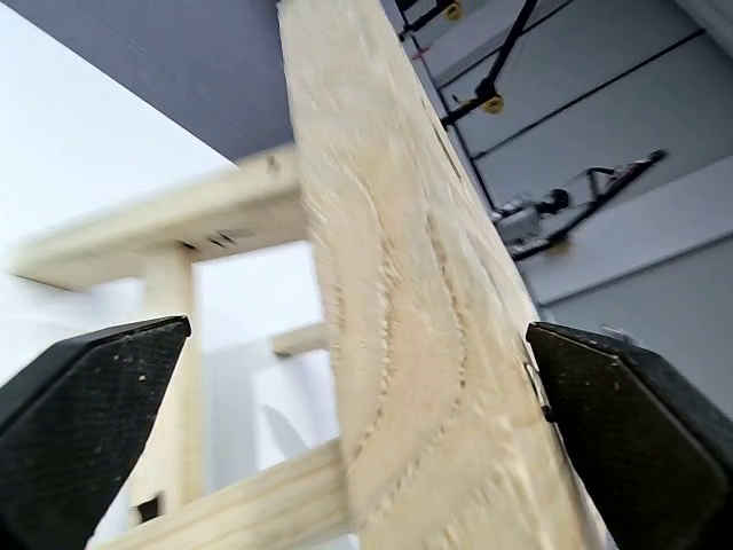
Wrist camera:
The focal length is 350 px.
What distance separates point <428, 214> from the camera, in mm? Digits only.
89

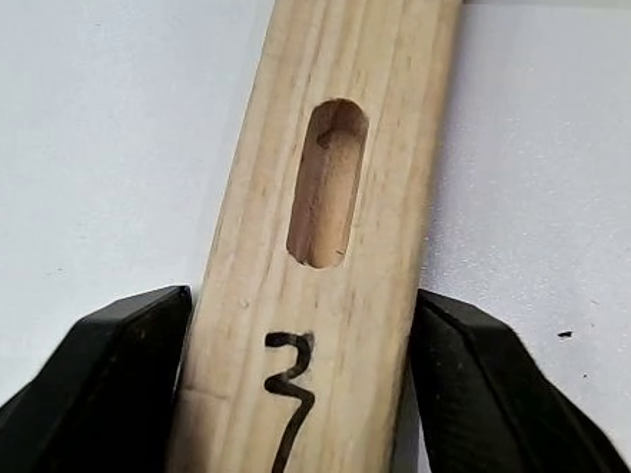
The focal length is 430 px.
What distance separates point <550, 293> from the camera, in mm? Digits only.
99

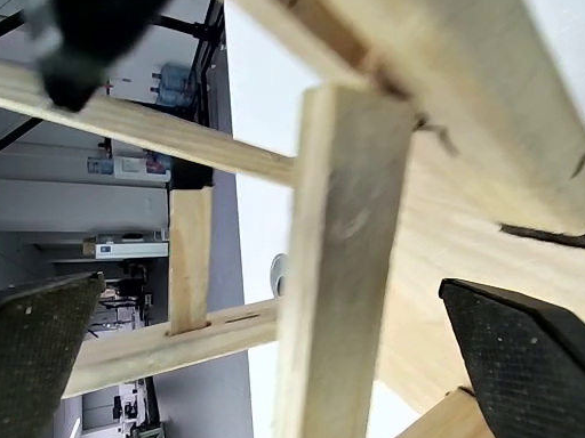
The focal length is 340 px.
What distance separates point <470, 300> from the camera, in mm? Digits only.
80

